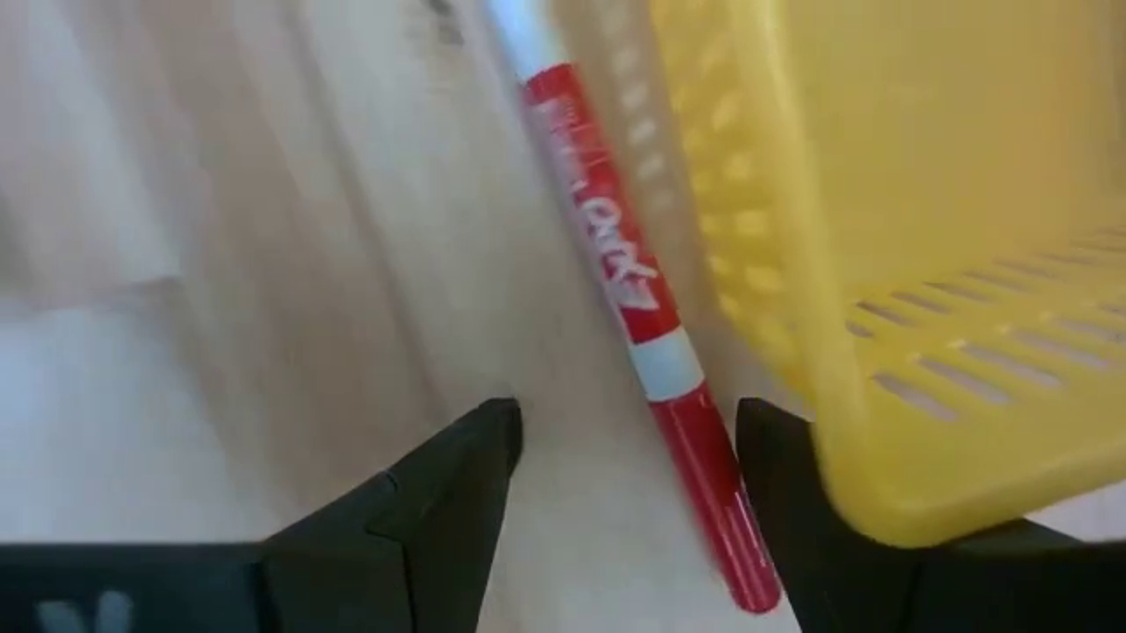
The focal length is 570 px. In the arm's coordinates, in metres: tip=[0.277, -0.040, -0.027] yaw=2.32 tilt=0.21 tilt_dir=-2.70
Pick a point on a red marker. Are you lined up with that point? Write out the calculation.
Red marker: pixel (643, 334)
Spot straight below the gripper: (619, 415)
Offset right in the picture ≈ 0.002 m
Offset up in the picture ≈ 0.018 m
Picture right, in the arm's axes = (cos(yaw), sin(yaw)) = (cos(2.32), sin(2.32)) = (-0.681, 0.732)
Picture up, in the arm's axes = (-sin(yaw), cos(yaw)) = (-0.732, -0.681)
Move = offset right × picture right + offset up × picture up = 0.002 × (-0.681, 0.732) + 0.018 × (-0.732, -0.681) = (-0.015, -0.011) m
Goal = tip + move = (0.277, -0.040) + (-0.015, -0.011) = (0.262, -0.051) m
Distance to move = √((-0.015)² + (-0.011)²) = 0.019 m
Lined up (within 0.02 m)? 0.019 < 0.02, so yes
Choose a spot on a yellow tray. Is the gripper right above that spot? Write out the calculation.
Yellow tray: pixel (915, 264)
Spot straight below the gripper: (619, 415)
Offset right in the picture ≈ 0.053 m
Offset up in the picture ≈ 0.029 m
Picture right, in the arm's axes = (cos(yaw), sin(yaw)) = (cos(2.32), sin(2.32)) = (-0.681, 0.732)
Picture up, in the arm's axes = (-sin(yaw), cos(yaw)) = (-0.732, -0.681)
Move = offset right × picture right + offset up × picture up = 0.053 × (-0.681, 0.732) + 0.029 × (-0.732, -0.681) = (-0.057, 0.019) m
Goal = tip + move = (0.277, -0.040) + (-0.057, 0.019) = (0.220, -0.021) m
Distance to move = √((-0.057)² + 0.019²) = 0.060 m
Lined up (within 0.02 m)? 0.060 ≥ 0.02, so no
